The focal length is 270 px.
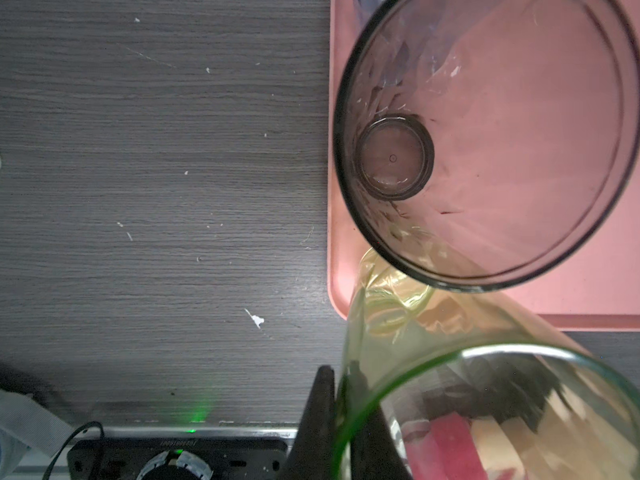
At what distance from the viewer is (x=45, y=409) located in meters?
0.272

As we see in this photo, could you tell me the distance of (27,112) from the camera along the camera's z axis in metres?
0.214

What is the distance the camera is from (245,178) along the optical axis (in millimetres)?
216

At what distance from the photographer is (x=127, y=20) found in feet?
0.642

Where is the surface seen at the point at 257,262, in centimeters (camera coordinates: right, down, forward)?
(-5.1, 1.7, 23.1)

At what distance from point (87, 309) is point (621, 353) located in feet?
1.566

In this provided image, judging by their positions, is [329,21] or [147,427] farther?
[147,427]

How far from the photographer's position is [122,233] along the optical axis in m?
0.232

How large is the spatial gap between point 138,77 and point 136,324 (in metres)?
0.188

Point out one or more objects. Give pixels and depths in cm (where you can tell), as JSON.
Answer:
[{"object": "smoky glass", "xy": [487, 145]}, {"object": "table", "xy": [113, 167], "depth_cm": 22.0}]

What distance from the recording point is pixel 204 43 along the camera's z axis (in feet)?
0.643

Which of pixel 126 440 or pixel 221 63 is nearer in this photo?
pixel 221 63

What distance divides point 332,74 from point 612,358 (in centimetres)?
33.9

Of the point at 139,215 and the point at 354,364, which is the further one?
the point at 139,215

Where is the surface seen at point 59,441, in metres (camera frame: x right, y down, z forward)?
(-0.225, 0.162, 0.259)

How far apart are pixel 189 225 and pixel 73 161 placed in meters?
0.097

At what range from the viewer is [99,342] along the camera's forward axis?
25.5 centimetres

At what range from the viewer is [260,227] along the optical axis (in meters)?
0.224
